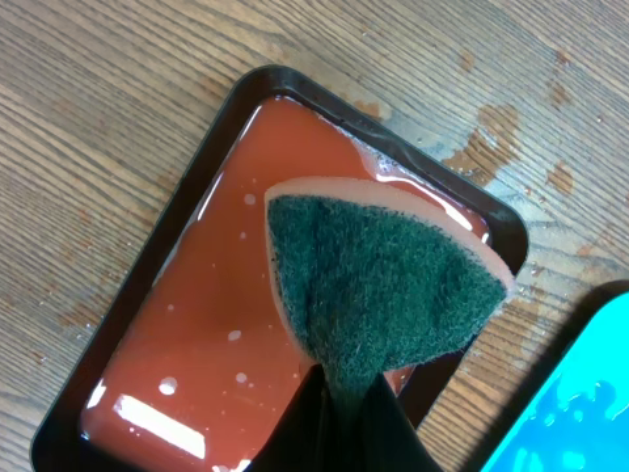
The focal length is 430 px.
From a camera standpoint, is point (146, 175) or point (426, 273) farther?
point (146, 175)

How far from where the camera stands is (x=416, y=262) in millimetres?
86

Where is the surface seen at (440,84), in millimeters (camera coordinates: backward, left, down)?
(-265, -81, -96)

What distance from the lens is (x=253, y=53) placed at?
0.264m

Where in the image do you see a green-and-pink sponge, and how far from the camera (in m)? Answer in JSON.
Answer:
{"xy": [381, 281], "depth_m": 0.085}

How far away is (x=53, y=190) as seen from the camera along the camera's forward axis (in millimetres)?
273

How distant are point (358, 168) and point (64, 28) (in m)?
0.196

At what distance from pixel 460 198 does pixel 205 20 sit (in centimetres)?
19.0

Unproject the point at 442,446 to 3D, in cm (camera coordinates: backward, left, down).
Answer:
(-28.6, -8.8, 14.5)

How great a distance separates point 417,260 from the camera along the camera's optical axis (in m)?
0.086

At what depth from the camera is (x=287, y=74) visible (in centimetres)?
22.9

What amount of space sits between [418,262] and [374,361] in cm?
2.2

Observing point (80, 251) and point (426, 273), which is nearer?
point (426, 273)

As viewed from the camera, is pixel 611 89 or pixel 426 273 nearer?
pixel 426 273

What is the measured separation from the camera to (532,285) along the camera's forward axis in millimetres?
275

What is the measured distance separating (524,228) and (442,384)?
0.101m

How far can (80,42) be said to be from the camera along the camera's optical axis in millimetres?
265

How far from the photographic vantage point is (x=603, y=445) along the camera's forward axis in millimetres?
281
